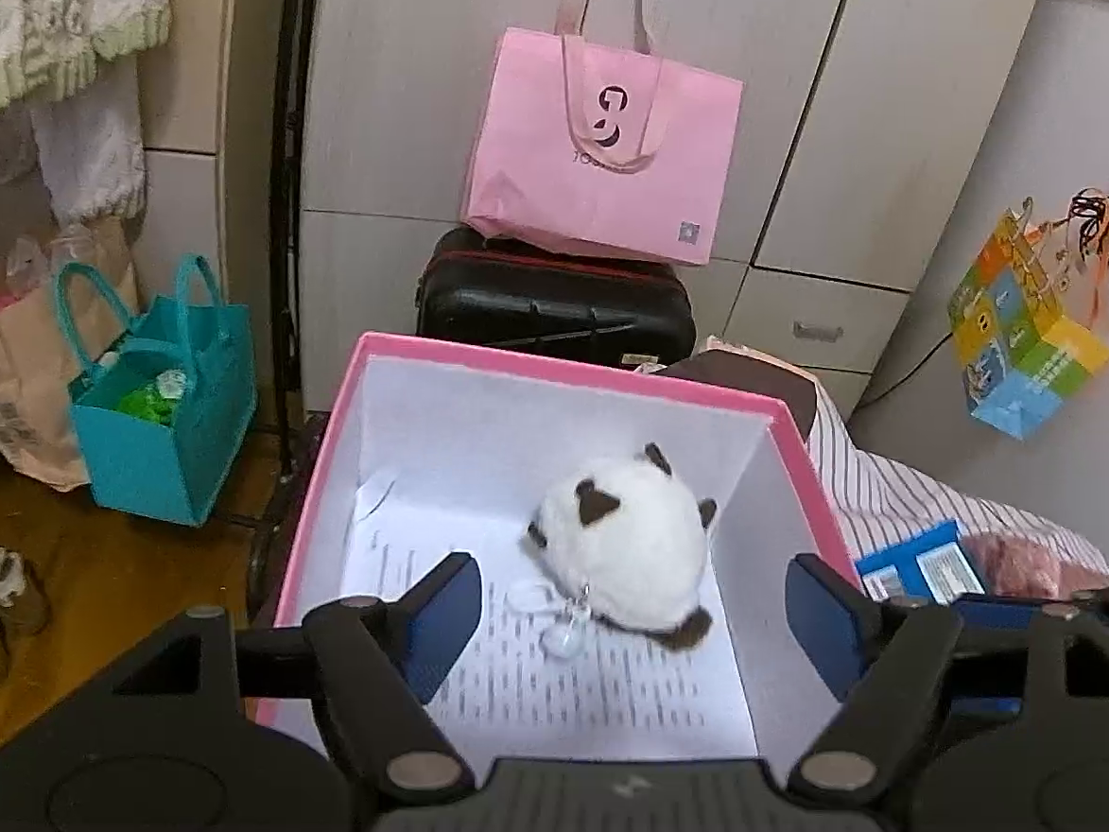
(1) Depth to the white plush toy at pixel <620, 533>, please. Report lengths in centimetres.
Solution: 31.0 cm
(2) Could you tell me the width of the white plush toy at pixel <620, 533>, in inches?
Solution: 3.8 in
